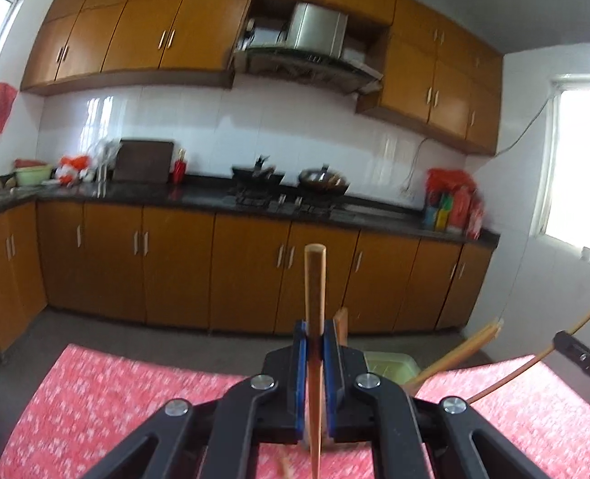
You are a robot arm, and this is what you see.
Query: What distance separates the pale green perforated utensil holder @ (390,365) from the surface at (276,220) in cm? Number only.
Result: 110
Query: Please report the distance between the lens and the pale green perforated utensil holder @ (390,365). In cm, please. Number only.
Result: 33
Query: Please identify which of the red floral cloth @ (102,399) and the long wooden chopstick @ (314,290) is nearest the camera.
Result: long wooden chopstick
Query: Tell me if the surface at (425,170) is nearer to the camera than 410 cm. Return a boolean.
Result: True
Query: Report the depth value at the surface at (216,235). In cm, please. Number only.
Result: 134
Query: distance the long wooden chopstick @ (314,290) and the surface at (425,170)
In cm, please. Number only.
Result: 231
